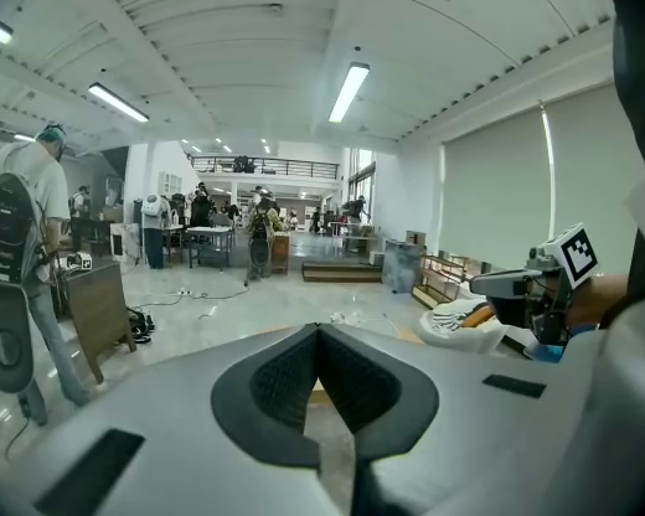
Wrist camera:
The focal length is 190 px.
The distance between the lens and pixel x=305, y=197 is 505.8 cm.
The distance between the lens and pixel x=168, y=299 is 200.2 cm.
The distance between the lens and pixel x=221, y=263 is 358.3 cm.
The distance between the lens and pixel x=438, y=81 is 145.2 cm.
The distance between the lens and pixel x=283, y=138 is 317.5 cm.
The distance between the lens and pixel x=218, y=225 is 363.7 cm.
